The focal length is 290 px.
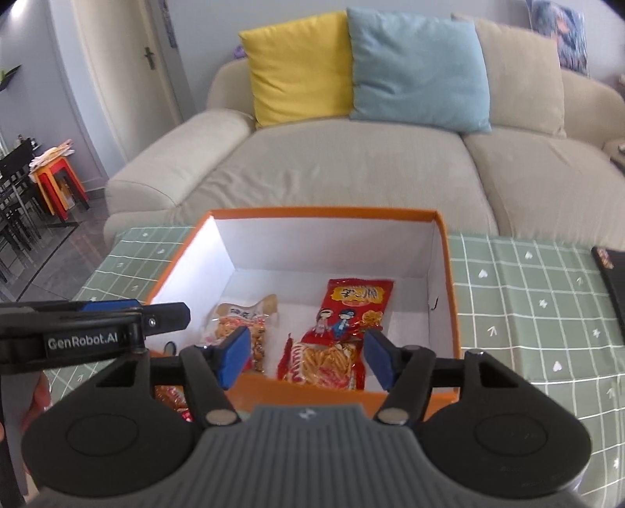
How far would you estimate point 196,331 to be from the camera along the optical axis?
1.170ft

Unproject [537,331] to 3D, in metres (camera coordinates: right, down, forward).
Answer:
(0.295, 0.087, 0.284)

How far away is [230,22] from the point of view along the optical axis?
0.978 meters

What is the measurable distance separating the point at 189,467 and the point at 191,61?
1.668 metres

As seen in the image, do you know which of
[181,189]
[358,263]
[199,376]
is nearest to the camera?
[199,376]

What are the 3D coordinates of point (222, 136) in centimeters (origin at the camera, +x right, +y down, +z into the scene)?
(-29.6, -43.6, 90.6)

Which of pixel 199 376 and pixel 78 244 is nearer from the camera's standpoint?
pixel 199 376

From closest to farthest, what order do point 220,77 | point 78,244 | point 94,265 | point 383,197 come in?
point 383,197 → point 220,77 → point 94,265 → point 78,244

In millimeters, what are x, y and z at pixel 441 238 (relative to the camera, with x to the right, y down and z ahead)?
(138, -27, 282)

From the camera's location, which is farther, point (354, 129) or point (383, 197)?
point (354, 129)

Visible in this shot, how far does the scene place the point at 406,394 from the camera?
0.065 metres

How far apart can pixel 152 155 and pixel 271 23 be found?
0.813 meters

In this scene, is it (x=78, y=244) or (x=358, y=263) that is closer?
(x=358, y=263)

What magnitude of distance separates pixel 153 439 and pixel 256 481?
23 mm

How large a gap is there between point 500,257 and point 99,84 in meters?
2.602

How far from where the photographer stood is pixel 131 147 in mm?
1999

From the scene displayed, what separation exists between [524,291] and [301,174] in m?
0.504

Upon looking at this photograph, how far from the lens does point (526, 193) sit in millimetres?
480

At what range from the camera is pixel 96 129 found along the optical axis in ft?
5.222

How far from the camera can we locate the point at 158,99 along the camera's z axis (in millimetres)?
2198

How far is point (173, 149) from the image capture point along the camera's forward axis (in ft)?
2.595

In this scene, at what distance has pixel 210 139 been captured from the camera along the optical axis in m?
0.869

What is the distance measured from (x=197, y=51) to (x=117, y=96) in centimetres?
119.5
